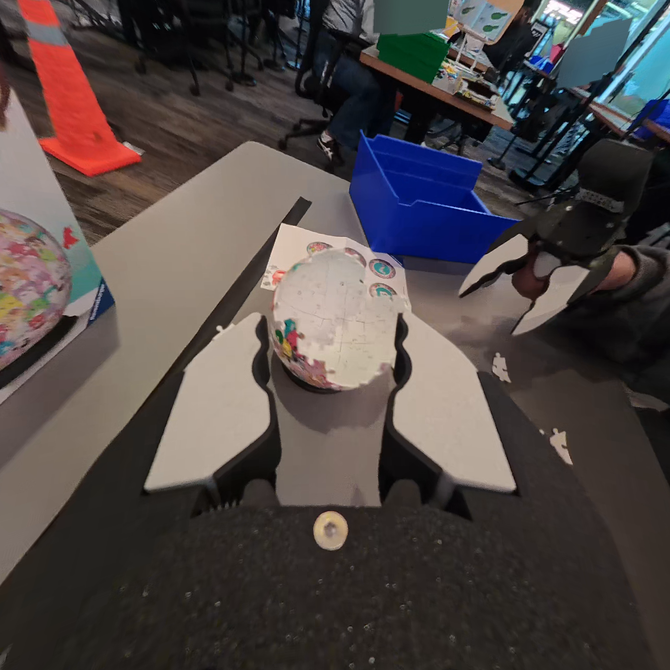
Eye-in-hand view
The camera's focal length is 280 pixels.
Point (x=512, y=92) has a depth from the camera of four hundred fifty-seven centimetres.
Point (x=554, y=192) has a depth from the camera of three hundred fourteen centimetres.
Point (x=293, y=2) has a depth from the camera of three hundred one centimetres.
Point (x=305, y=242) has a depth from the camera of forty-three centimetres.
